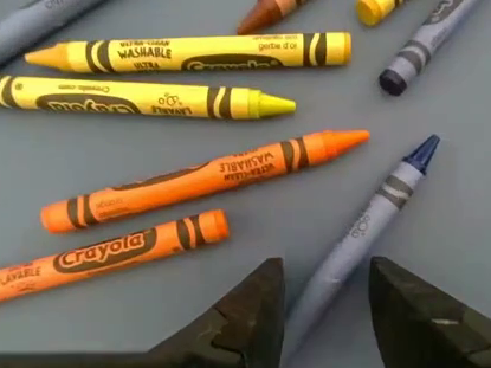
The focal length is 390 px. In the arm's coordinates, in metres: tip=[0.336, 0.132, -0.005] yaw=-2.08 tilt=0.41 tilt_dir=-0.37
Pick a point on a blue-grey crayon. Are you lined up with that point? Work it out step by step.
Blue-grey crayon: pixel (393, 194)
Spot straight below the gripper: (332, 277)
Error right in the picture ≈ 0.017 m
Error up in the picture ≈ 0.023 m
Picture right, in the arm's axes = (cos(yaw), sin(yaw)) = (cos(-2.08), sin(-2.08)) = (-0.487, -0.873)
Picture up, in the arm's axes = (-sin(yaw), cos(yaw)) = (0.873, -0.487)
Move = error right × picture right + error up × picture up = 0.017 × (-0.487, -0.873) + 0.023 × (0.873, -0.487) = (0.012, -0.026) m
Target = tip + move = (0.336, 0.132) + (0.012, -0.026) = (0.348, 0.106) m
Length of the move = √(0.012² + (-0.026)²) = 0.029 m
Lined up (within 0.02 m)? 0.029 ≥ 0.02, so no
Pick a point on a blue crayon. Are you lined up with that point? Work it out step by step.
Blue crayon: pixel (38, 19)
Spot straight below the gripper: (332, 277)
Error right in the picture ≈ -0.083 m
Error up in the picture ≈ 0.073 m
Picture right, in the arm's axes = (cos(yaw), sin(yaw)) = (cos(-2.08), sin(-2.08)) = (-0.487, -0.873)
Picture up, in the arm's axes = (-sin(yaw), cos(yaw)) = (0.873, -0.487)
Move = error right × picture right + error up × picture up = -0.083 × (-0.487, -0.873) + 0.073 × (0.873, -0.487) = (0.104, 0.037) m
Target = tip + move = (0.336, 0.132) + (0.104, 0.037) = (0.440, 0.169) m
Length of the move = √(0.104² + 0.037²) = 0.110 m
Lined up (within 0.02 m)? 0.110 ≥ 0.02, so no
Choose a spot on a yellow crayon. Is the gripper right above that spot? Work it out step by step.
Yellow crayon: pixel (275, 51)
Spot straight below the gripper: (332, 277)
Error right in the picture ≈ -0.015 m
Error up in the picture ≈ 0.062 m
Picture right, in the arm's axes = (cos(yaw), sin(yaw)) = (cos(-2.08), sin(-2.08)) = (-0.487, -0.873)
Picture up, in the arm's axes = (-sin(yaw), cos(yaw)) = (0.873, -0.487)
Move = error right × picture right + error up × picture up = -0.015 × (-0.487, -0.873) + 0.062 × (0.873, -0.487) = (0.061, -0.017) m
Target = tip + move = (0.336, 0.132) + (0.061, -0.017) = (0.397, 0.115) m
Length of the move = √(0.061² + (-0.017)²) = 0.063 m
Lined up (within 0.02 m)? 0.063 ≥ 0.02, so no
